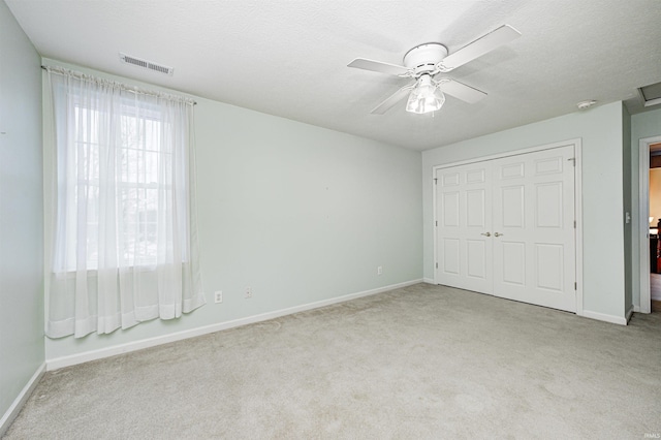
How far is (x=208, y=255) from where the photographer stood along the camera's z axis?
9.41ft

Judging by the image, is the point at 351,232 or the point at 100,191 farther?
the point at 351,232

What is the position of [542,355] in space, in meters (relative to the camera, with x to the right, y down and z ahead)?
(1.79, 1.15, 2.33)

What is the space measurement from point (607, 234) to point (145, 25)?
4.77 meters

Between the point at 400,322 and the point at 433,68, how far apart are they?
250cm

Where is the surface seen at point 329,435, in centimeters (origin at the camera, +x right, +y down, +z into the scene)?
(0, 116, 149)

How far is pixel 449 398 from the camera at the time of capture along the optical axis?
1795mm

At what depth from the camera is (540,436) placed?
58.1 inches

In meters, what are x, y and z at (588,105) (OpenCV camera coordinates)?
(2.85, -1.26, 3.06)

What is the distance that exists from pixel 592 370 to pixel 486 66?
251cm

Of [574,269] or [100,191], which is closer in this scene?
[100,191]

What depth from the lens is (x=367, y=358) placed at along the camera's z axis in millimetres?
2312

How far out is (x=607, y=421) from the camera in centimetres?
158

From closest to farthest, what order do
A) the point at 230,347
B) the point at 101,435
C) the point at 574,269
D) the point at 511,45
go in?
the point at 101,435 < the point at 511,45 < the point at 230,347 < the point at 574,269

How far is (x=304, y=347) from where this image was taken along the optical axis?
253cm

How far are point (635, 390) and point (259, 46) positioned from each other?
351cm

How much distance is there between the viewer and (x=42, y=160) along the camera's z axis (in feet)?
6.91

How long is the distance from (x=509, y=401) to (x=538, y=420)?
0.59 feet

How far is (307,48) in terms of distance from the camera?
2.03 meters

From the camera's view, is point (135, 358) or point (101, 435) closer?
point (101, 435)

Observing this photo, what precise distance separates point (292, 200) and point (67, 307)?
7.45 feet

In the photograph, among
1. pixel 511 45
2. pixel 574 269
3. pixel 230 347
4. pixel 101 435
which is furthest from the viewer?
pixel 574 269

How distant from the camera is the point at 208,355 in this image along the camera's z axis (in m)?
2.38
